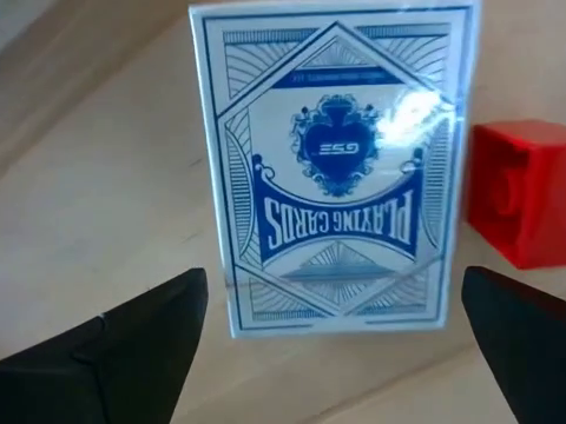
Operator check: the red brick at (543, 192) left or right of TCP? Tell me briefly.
Right, that's it.
